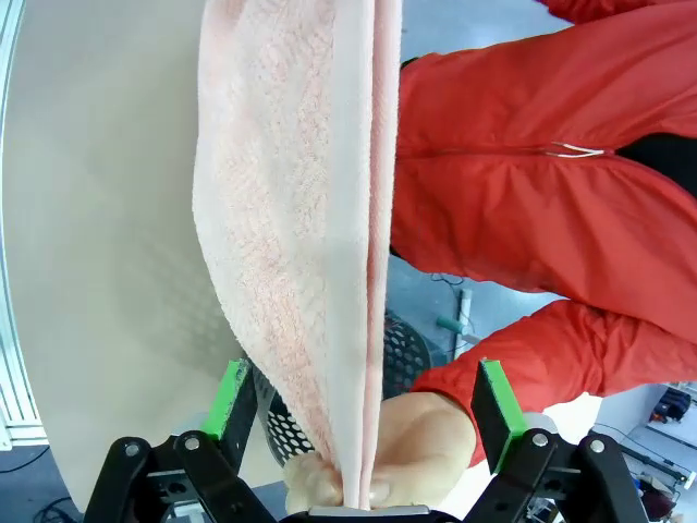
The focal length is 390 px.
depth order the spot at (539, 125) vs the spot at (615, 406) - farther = the spot at (615, 406)
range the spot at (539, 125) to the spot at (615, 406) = 462.8 cm
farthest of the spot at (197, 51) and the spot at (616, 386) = the spot at (197, 51)
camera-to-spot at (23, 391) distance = 52.3 cm
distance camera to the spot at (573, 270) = 41.0 cm
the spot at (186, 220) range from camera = 51.2 cm
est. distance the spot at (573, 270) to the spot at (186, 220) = 50.1 cm
